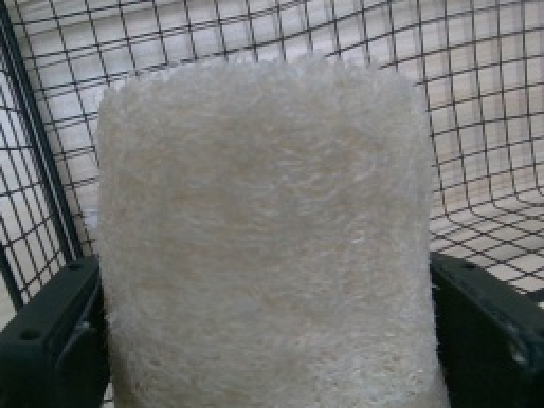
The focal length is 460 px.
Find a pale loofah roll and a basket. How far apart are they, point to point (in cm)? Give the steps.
Pale loofah roll: pixel (282, 406), depth ≈ 6.8 cm
Basket: pixel (540, 75), depth ≈ 22.3 cm
Difference across the image ≈ 18.4 cm
Depth difference = 22.3 − 6.8 = 15.5 cm
Total distance = √(difference across the image² + depth difference²) = √(18.4² + 15.5²) = 24.1 cm
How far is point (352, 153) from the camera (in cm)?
6.5
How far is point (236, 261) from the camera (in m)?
0.067
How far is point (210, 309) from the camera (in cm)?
6.9
